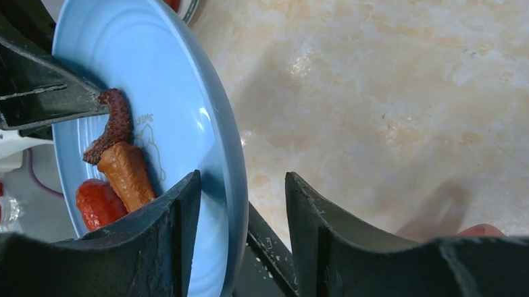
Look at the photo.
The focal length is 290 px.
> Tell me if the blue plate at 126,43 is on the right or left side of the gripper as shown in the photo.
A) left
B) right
A
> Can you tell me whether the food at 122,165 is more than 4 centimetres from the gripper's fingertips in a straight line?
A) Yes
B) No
A
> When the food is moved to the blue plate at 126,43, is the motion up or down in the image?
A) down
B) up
B
